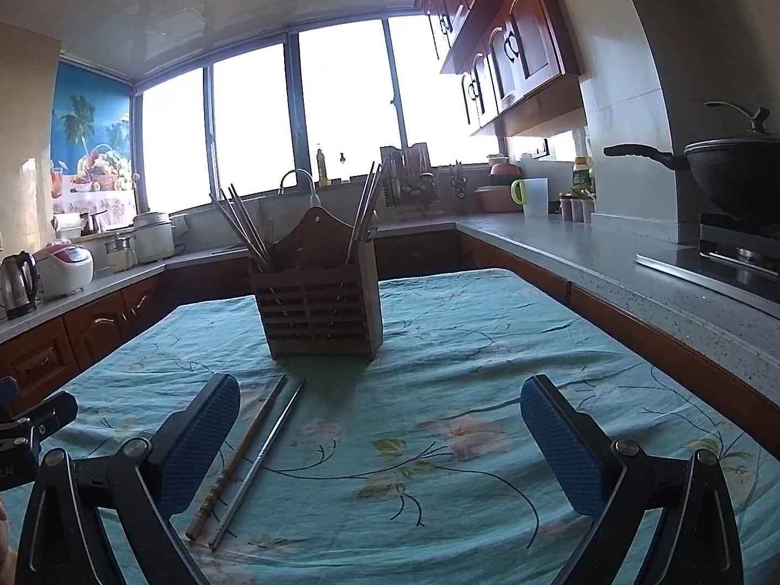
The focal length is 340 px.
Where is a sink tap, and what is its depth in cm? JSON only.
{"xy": [314, 197], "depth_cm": 178.0}
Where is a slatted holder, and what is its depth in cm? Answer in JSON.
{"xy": [320, 306], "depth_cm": 38.8}
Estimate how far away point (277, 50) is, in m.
1.893
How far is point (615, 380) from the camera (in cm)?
25.0
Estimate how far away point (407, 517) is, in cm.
16.5
